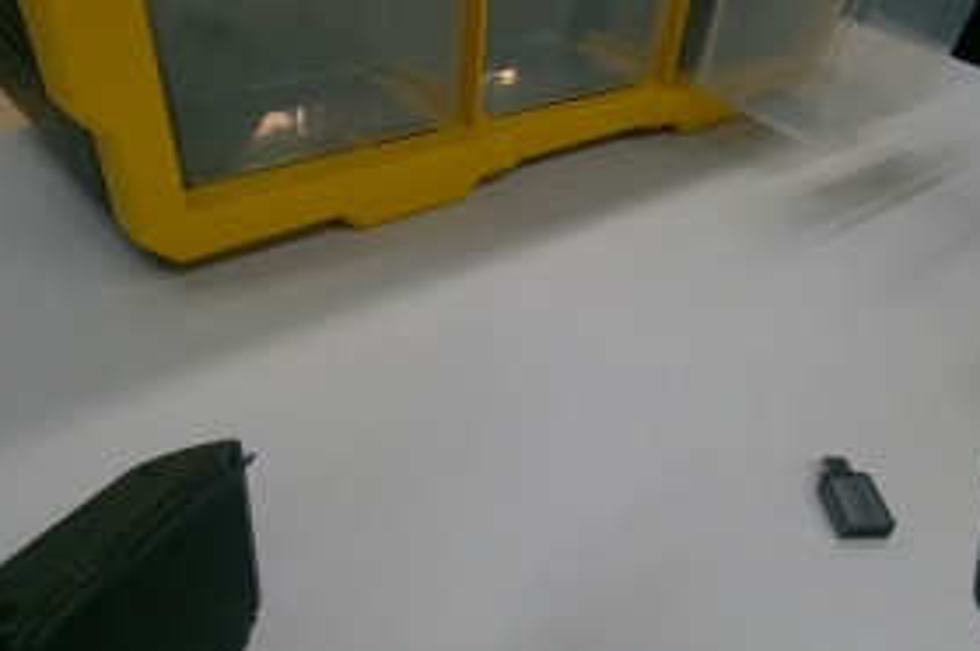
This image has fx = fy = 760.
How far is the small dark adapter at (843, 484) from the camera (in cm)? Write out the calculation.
Real size ≈ 2.6 cm
Edges: (829, 455), (870, 537)
Size in pixels = √((870 − 829)² + (537 − 455)²) = 92 px
Distance from the camera = focal length × real size ÷ size in pixels = 760 × 2.6 ÷ 92 = 21.5 cm
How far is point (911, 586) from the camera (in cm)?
19.4
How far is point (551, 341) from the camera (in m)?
0.250
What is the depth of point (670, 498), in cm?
20.6
